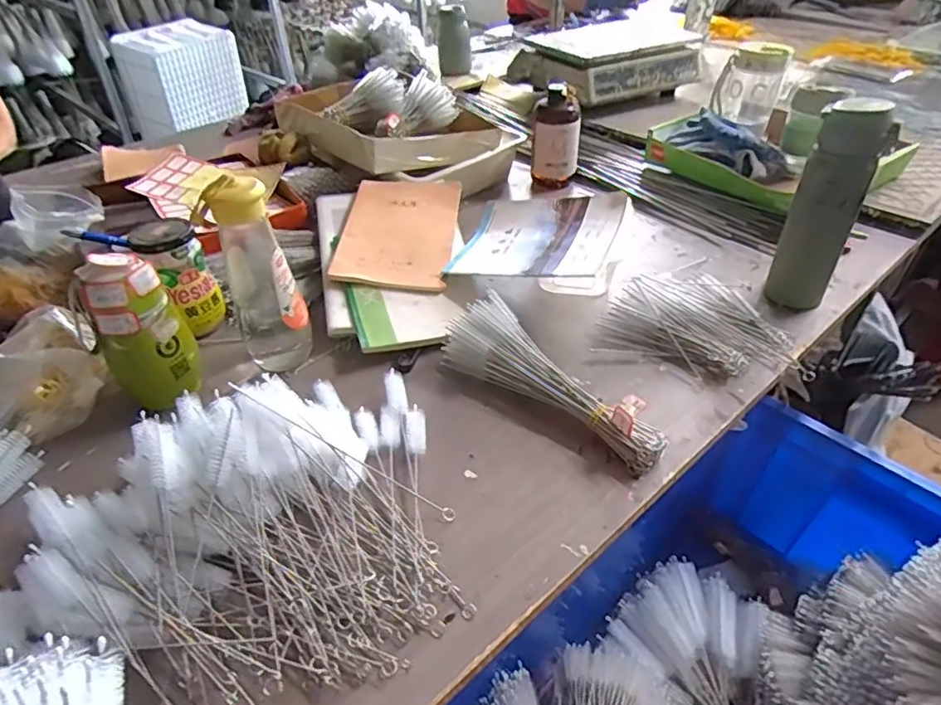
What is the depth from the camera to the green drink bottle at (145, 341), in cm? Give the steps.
Opposite edges: (90, 253), (168, 410)
True span across the line of sight ≈ 16.5 cm
Apparent span = √((168 − 90)² + (410 − 253)²) = 175 px
Focal length ≈ 570 px
Distance from the camera = focal length × true span ÷ apparent span = 570 × 16.5 ÷ 175 = 53.7 cm
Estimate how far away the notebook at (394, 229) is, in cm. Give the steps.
Opposite edges: (338, 239), (454, 239)
True span across the line of sight ≈ 15.1 cm
Apparent span = 454 − 338 = 116 px
Distance from the camera = focal length × true span ÷ apparent span = 570 × 15.1 ÷ 116 = 74.2 cm
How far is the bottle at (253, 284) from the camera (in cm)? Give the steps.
Opposite edges: (223, 173), (293, 370)
True span across the line of sight ≈ 21.2 cm
Apparent span = √((293 − 223)² + (370 − 173)²) = 209 px
Distance from the camera = focal length × true span ÷ apparent span = 570 × 21.2 ÷ 209 = 57.8 cm
